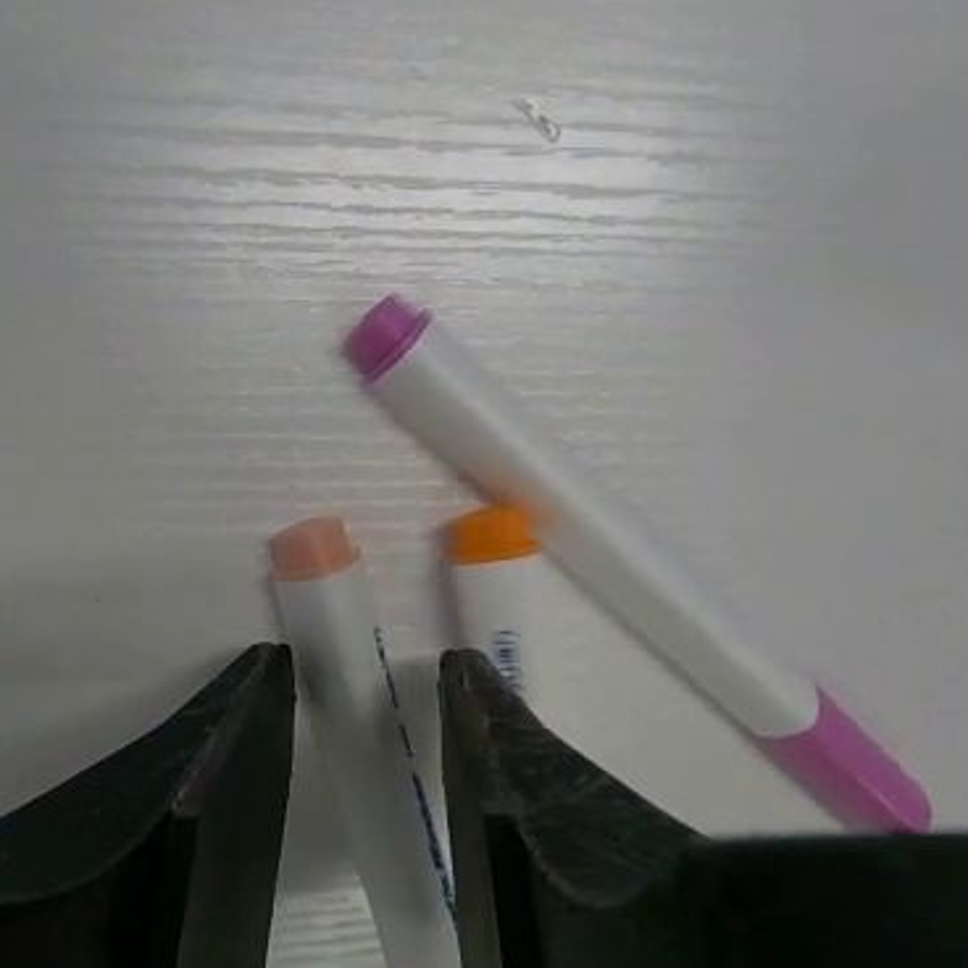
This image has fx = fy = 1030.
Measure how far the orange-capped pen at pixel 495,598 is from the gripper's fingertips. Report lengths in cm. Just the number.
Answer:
2.2
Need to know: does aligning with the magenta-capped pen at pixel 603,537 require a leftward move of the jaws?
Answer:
No
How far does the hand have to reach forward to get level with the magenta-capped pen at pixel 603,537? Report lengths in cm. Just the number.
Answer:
1.6
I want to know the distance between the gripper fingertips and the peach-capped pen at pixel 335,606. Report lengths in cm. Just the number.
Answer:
1.1
